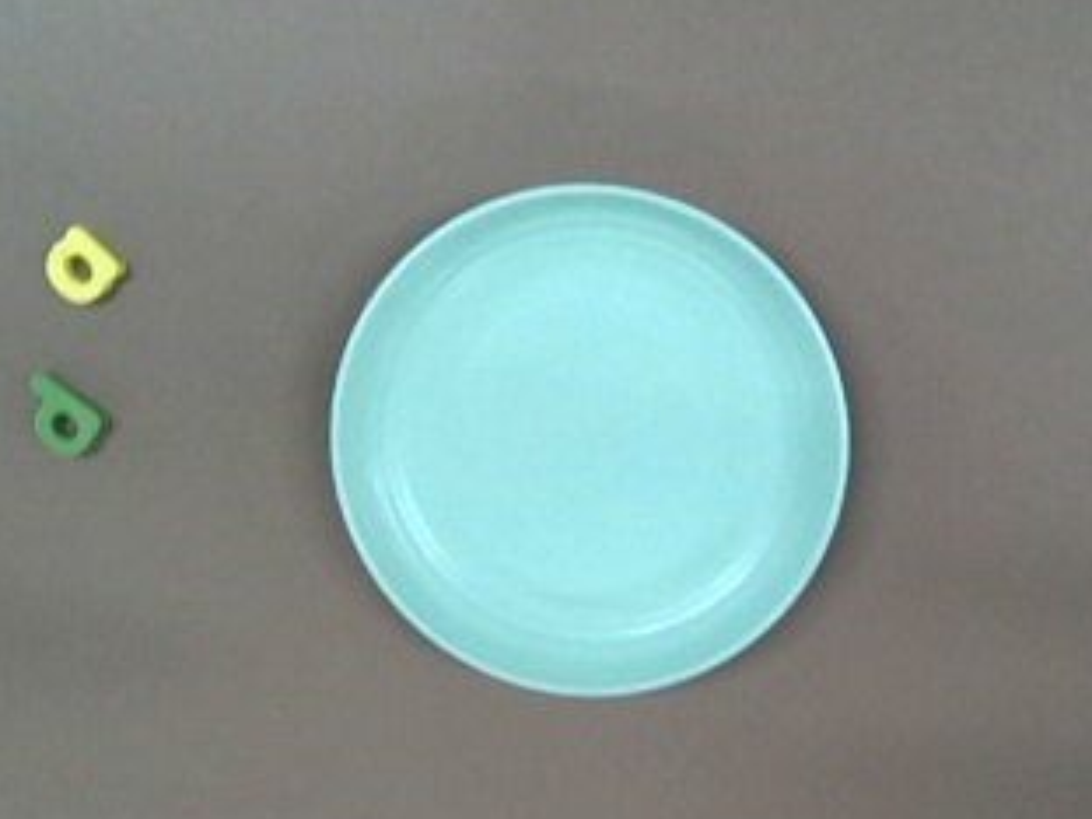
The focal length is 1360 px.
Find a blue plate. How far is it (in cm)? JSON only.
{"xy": [593, 446], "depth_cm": 54.1}
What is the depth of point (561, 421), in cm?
53.9
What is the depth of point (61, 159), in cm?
52.1
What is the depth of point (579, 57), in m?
0.51
